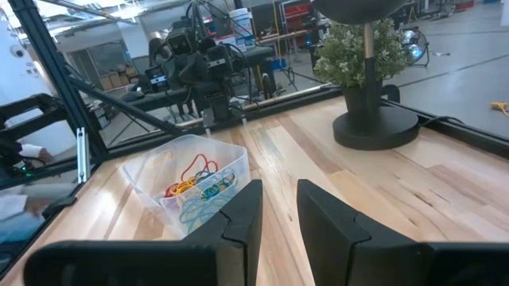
[request] How far is the small potted plant at (339, 70) from the end of the gripper fingers? Answer in a sentence.
[reply] The small potted plant at (339, 70) sits 0.447 m from the gripper's fingertips.
